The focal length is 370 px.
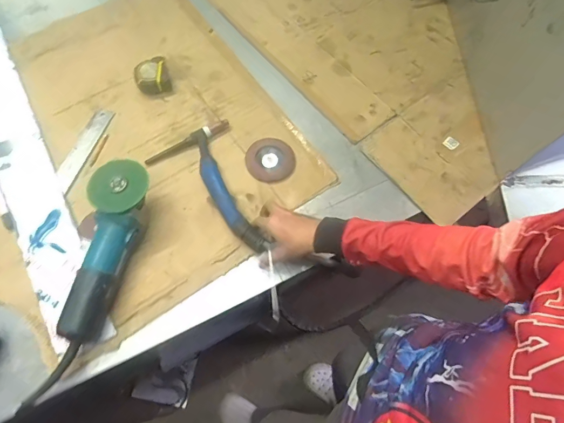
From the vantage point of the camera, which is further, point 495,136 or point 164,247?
point 495,136

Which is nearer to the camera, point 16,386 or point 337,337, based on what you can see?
point 16,386

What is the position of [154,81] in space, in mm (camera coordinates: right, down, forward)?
(-262, -267, 766)

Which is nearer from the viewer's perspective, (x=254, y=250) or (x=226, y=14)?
(x=254, y=250)

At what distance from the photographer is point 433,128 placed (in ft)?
2.54

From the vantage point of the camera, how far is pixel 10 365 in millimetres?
589

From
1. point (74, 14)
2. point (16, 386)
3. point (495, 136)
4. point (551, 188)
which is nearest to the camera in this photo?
point (16, 386)

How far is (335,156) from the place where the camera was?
0.75 m

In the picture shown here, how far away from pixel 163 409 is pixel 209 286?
2.881 feet

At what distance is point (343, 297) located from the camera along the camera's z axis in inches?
54.48

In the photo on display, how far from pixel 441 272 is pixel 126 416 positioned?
1.24 meters

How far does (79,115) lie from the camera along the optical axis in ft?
2.51

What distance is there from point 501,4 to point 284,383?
1253 millimetres

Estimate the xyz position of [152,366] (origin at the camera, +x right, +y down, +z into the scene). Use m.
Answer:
(-0.444, 0.531, 1.282)

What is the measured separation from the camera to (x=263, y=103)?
2.596ft

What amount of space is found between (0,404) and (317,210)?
1.898 feet

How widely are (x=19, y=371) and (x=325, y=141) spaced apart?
25.99 inches

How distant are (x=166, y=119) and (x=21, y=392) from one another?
1.732 ft

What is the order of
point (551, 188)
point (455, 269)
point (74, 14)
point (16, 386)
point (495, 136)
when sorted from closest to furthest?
point (455, 269) < point (16, 386) < point (551, 188) < point (74, 14) < point (495, 136)

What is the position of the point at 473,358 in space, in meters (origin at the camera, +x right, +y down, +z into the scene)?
(0.136, 0.105, 0.266)

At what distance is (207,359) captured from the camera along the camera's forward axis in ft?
4.31

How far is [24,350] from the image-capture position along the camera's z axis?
1.982 feet

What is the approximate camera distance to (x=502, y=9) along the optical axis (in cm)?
68.9
